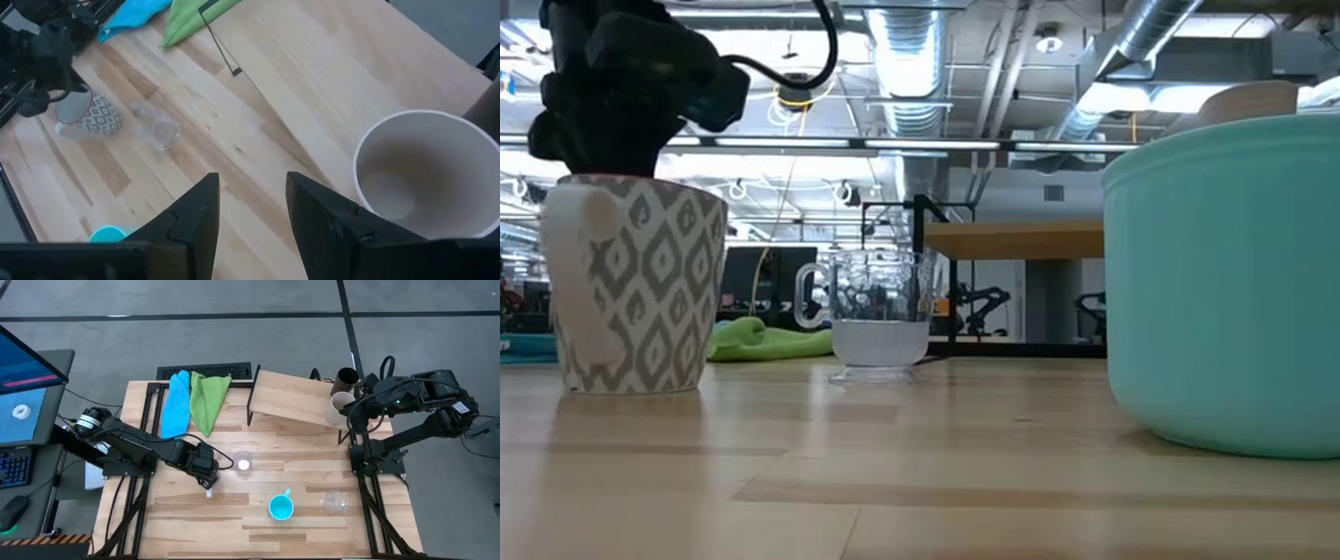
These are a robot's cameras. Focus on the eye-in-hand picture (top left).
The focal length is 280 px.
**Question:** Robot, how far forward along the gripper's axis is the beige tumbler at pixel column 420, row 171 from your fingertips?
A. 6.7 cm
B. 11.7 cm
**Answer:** B.

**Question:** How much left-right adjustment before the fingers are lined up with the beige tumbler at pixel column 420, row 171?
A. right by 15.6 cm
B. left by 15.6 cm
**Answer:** A.

